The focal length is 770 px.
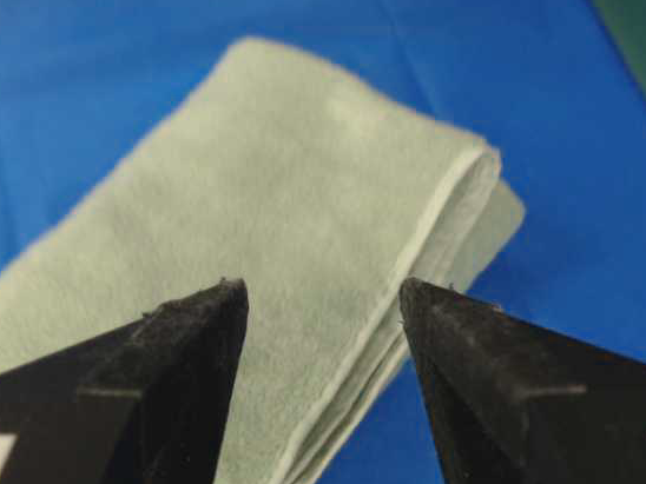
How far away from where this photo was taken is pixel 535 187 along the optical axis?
19.13 inches

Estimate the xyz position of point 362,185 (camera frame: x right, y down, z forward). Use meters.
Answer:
(0.020, -0.029, 0.396)

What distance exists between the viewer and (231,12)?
56.7cm

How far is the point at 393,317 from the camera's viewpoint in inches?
14.53

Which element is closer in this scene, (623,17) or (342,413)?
(342,413)

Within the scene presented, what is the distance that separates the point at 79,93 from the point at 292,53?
0.535 ft

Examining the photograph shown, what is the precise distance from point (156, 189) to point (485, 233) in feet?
0.59

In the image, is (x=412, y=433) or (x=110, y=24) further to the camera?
(x=110, y=24)

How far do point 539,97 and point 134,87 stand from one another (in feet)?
0.91

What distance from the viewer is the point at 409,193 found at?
383 millimetres

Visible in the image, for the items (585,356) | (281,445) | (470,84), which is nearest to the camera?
(585,356)

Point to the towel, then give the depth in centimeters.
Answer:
[288,193], 40.2 centimeters

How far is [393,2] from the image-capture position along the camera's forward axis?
57.6 centimetres

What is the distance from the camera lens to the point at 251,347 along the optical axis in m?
0.35

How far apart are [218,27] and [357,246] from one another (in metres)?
0.26

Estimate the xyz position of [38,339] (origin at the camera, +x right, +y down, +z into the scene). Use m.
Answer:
(-0.138, 0.047, 0.368)

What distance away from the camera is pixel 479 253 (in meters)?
0.42

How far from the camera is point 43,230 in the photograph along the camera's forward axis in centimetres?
45.9
